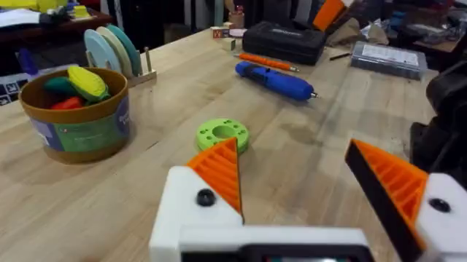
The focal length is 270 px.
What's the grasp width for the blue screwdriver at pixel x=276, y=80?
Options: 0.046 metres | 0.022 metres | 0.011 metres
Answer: 0.046 metres
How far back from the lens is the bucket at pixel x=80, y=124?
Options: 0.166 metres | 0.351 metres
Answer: 0.351 metres
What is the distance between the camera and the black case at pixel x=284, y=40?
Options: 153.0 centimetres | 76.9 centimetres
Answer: 76.9 centimetres
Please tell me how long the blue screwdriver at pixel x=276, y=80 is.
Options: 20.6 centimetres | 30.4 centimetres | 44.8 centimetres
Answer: 20.6 centimetres
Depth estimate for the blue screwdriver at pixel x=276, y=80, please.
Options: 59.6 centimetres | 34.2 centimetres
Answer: 59.6 centimetres
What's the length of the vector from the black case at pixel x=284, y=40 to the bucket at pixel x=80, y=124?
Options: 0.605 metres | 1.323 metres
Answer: 0.605 metres
